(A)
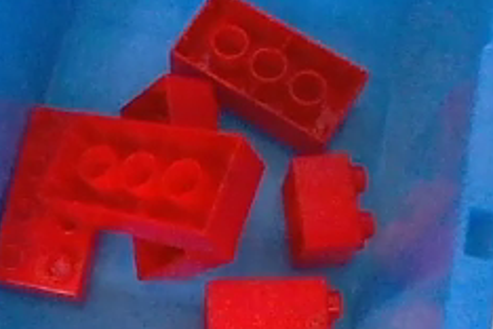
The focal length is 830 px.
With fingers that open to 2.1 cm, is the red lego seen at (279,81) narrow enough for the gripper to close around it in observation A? no
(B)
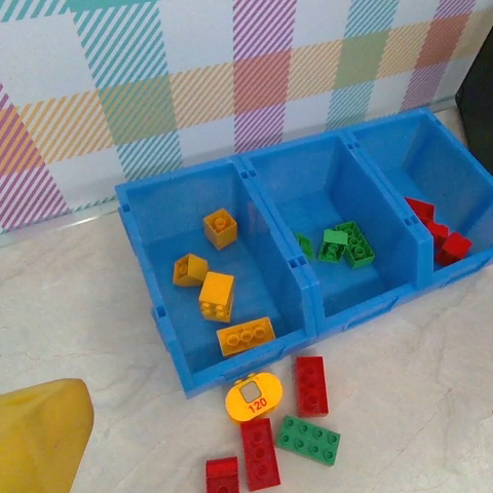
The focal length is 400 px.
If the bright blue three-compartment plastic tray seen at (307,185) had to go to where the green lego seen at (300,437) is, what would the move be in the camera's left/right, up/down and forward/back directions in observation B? 1.6 cm to the left, 29.4 cm down and 18.3 cm back
